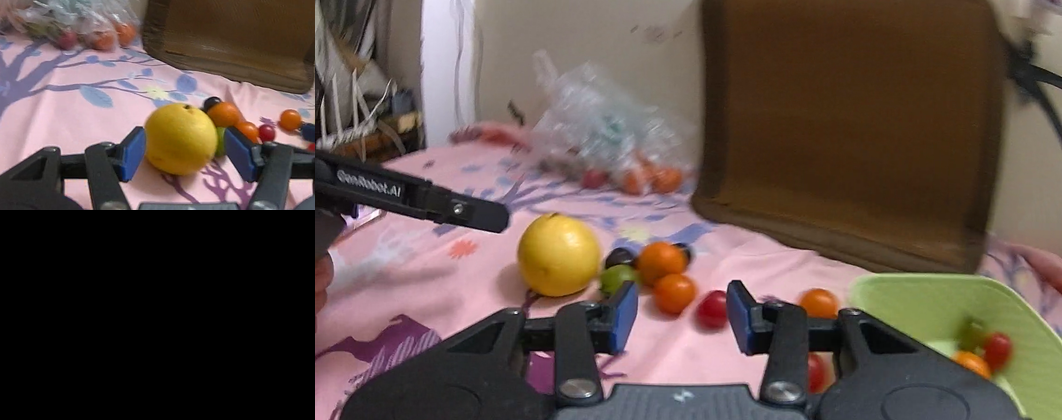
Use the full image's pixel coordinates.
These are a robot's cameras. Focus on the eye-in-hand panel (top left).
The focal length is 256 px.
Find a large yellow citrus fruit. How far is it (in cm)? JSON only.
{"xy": [180, 139], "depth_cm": 18.3}
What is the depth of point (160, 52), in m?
0.407
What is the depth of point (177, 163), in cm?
18.5
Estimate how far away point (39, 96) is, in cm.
22.0
